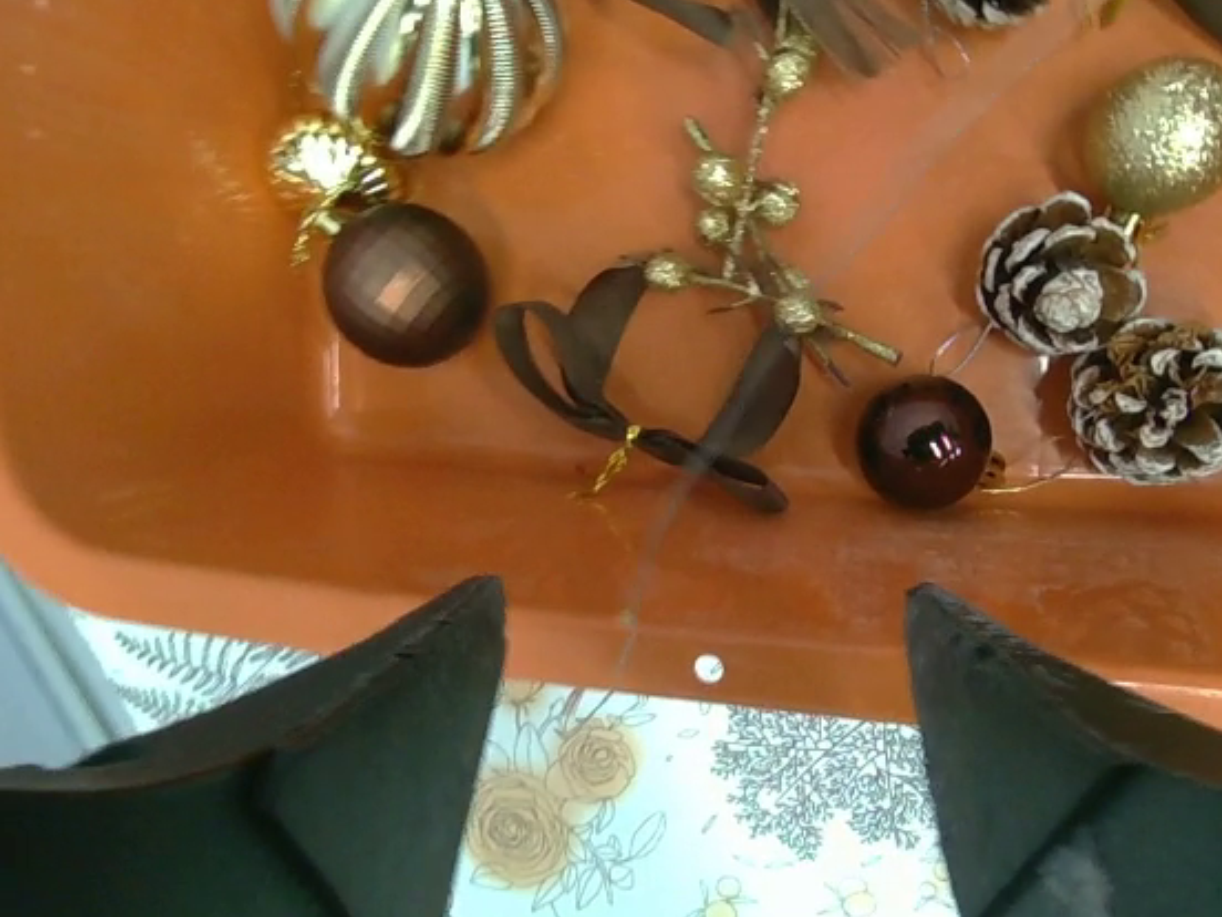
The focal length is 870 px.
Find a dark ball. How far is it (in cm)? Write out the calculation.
Location: (406, 273)
Edge pixels: (324, 285), (488, 285)
Size in the image = 488 - 324 = 164 px
Physical size ~ 4.5 cm
Distance = focal length * physical size / size in the image = 870 * 4.5 / 164 = 23.9 cm
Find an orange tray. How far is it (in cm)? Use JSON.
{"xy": [218, 472], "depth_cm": 24.4}
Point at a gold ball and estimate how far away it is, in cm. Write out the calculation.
Location: (1167, 134)
Edge pixels: (1145, 64), (1191, 203)
Size in the image = sqrt((1191 - 1145)**2 + (203 - 64)**2) = 146 px
Physical size ~ 3.6 cm
Distance = focal length * physical size / size in the image = 870 * 3.6 / 146 = 21.5 cm
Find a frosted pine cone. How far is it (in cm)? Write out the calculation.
Location: (1163, 410)
Edge pixels: (1164, 322), (1164, 481)
Size in the image = 481 - 322 = 159 px
Physical size ~ 4.0 cm
Distance = focal length * physical size / size in the image = 870 * 4.0 / 159 = 21.9 cm
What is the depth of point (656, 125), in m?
0.259
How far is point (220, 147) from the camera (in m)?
0.251
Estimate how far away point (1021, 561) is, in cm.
21.0
